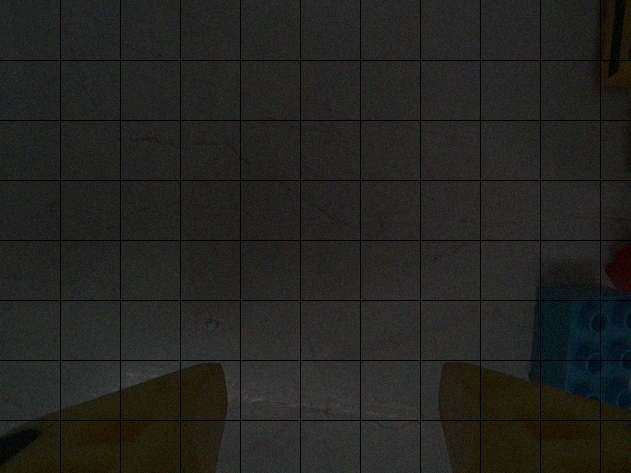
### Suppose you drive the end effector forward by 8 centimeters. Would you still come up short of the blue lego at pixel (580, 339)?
No

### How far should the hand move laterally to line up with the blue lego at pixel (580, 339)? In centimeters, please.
9.5 centimeters to the right

